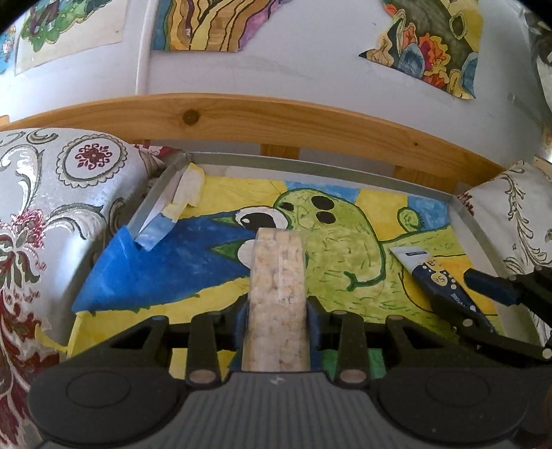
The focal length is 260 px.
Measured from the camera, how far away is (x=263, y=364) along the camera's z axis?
11.4cm

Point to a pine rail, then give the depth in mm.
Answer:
[262,117], 259 mm

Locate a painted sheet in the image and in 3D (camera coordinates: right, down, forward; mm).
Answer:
(345, 242), at (62, 2, 232)

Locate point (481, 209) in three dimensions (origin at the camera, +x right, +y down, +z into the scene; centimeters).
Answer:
(25.1, -3.8, 24.3)

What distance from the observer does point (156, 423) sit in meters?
0.040

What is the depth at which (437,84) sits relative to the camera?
29.7cm

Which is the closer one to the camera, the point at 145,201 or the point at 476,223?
the point at 145,201

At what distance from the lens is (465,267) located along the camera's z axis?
22.6 centimetres

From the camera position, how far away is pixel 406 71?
0.944ft

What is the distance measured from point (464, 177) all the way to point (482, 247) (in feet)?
0.478

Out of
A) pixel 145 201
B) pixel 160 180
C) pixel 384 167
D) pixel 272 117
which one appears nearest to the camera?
pixel 145 201

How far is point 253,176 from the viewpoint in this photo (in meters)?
0.276

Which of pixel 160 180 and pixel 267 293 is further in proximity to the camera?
pixel 160 180

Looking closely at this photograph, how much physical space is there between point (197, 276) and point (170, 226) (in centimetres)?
5.3

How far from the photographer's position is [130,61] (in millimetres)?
243

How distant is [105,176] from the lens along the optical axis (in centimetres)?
17.8

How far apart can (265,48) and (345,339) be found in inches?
13.48

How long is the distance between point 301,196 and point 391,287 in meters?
0.133

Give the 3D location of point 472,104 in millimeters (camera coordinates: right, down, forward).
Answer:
(350, -244, 312)
